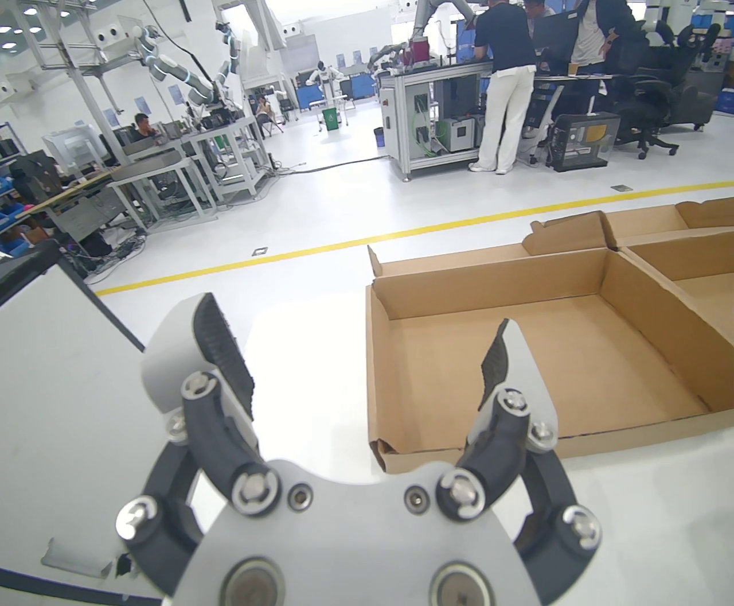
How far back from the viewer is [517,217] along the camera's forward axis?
1.968 metres

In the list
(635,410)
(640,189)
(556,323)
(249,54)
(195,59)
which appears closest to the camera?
(635,410)

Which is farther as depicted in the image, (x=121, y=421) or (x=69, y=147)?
(x=69, y=147)

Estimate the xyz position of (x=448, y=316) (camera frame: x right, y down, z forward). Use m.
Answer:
(0.128, 0.014, 0.386)

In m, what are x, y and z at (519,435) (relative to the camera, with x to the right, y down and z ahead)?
(0.043, 0.034, 0.071)

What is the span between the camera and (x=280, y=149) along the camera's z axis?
16.403ft

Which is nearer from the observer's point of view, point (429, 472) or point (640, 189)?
point (429, 472)

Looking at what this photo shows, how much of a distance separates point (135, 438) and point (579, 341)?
2.351ft

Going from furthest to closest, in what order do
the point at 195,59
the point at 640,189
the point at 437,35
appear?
the point at 437,35
the point at 195,59
the point at 640,189

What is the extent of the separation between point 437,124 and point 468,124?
35.0cm

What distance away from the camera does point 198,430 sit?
7.0cm

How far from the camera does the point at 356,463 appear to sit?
0.878ft

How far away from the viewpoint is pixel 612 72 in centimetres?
219.9

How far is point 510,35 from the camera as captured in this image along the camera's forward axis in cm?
200.1

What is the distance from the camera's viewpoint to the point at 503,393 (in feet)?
0.265

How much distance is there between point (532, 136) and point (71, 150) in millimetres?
4915

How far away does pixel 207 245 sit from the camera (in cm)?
264.3

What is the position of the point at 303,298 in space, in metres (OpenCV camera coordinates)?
(-0.340, -0.054, 1.721)

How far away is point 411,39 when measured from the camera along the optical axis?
8.085ft

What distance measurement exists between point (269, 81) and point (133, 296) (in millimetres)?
5010

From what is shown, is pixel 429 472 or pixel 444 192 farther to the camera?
pixel 444 192

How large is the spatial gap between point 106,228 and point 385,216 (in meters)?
4.142
